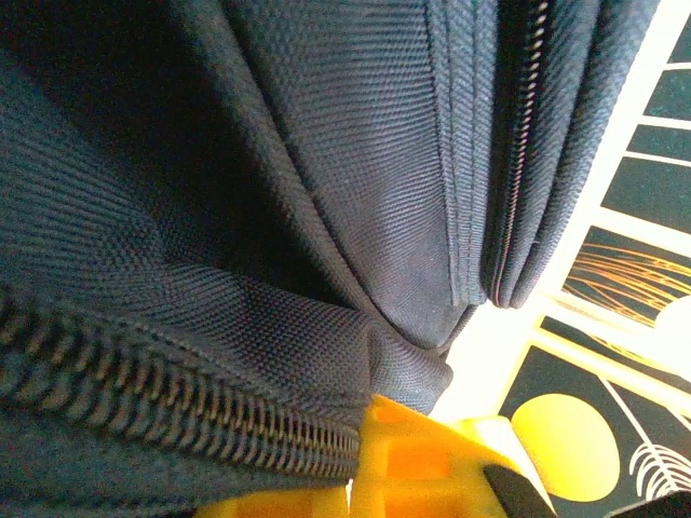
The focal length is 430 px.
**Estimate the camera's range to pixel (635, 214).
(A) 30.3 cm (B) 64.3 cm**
(B)

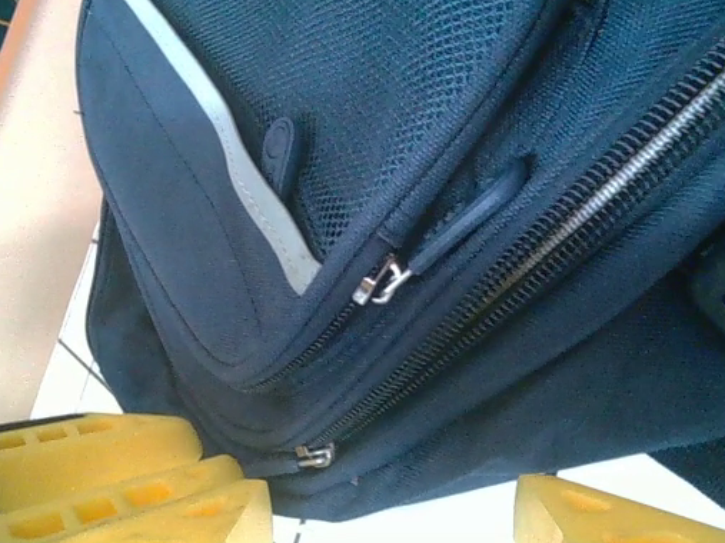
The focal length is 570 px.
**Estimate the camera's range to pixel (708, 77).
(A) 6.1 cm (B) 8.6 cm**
(B)

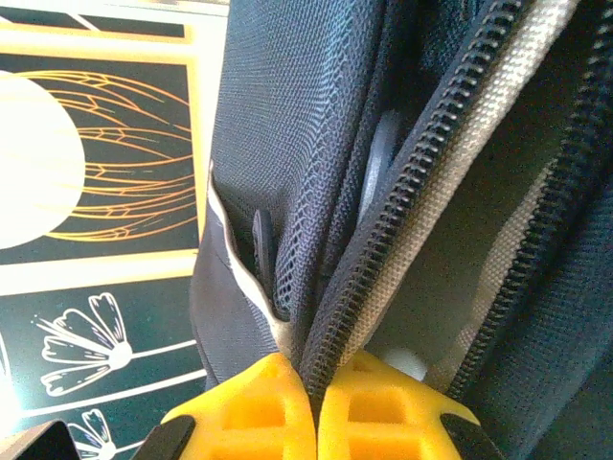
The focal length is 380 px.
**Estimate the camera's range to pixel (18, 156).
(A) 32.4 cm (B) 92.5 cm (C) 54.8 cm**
(C)

